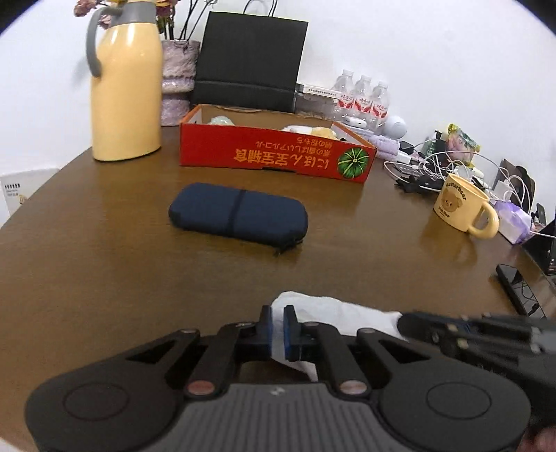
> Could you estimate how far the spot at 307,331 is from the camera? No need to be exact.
11 centimeters.
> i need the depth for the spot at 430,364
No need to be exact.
6 centimeters.
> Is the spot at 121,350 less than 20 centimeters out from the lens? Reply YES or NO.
YES.
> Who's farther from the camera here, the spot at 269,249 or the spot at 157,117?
The spot at 157,117.
